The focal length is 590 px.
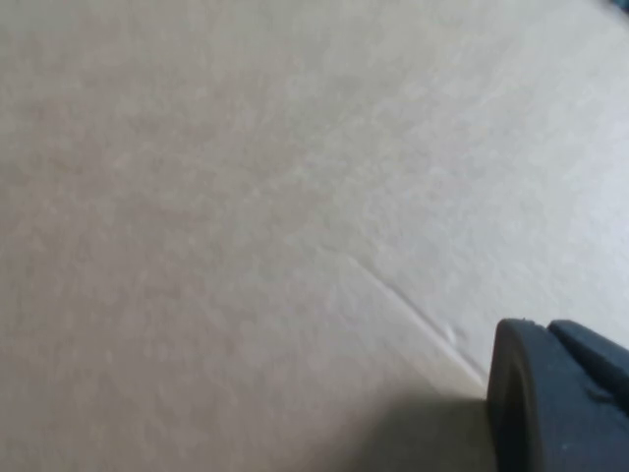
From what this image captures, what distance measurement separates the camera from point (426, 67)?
171mm

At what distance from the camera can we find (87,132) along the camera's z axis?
127 millimetres

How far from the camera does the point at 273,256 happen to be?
12.4 cm

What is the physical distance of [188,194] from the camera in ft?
0.412

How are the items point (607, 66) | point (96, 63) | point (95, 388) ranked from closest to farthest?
point (95, 388) < point (96, 63) < point (607, 66)

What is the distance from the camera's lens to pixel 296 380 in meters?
0.111

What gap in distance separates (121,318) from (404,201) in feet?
0.231

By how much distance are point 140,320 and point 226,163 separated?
42 millimetres

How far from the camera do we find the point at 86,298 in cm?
10.8

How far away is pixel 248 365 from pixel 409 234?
0.051 meters

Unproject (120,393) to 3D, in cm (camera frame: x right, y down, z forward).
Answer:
(-3.1, 2.5, 10.1)

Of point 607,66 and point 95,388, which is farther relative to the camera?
point 607,66

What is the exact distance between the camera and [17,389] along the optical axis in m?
0.096

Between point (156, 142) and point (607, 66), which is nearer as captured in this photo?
point (156, 142)

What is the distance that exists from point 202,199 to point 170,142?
1.6 centimetres

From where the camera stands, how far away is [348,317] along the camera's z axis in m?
0.121

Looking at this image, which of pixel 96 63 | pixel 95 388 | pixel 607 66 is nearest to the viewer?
pixel 95 388

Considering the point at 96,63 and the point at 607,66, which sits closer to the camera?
the point at 96,63

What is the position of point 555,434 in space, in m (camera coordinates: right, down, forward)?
(0.031, 0.024, 0.075)

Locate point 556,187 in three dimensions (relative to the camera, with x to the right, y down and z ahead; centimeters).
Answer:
(6.6, -1.5, 16.0)

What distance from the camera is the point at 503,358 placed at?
0.107m

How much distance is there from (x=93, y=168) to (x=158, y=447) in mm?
58

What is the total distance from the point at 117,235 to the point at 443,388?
71mm
